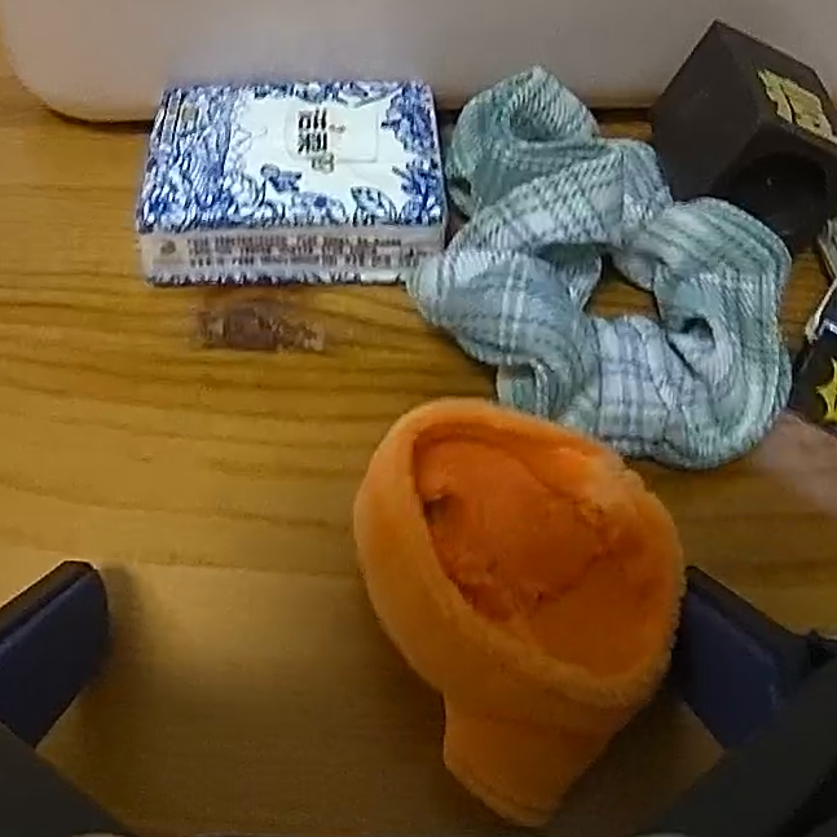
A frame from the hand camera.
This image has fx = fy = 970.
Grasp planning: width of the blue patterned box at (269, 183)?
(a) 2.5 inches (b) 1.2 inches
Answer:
(a)
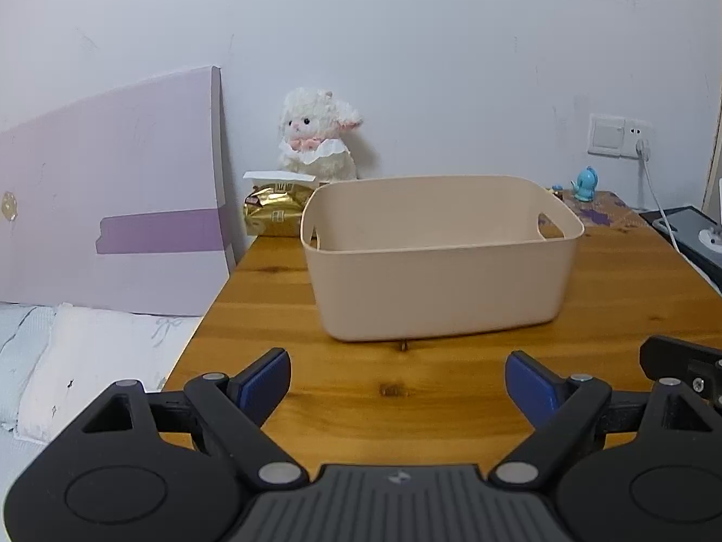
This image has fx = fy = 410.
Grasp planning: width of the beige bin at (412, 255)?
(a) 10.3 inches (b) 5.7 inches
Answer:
(a)
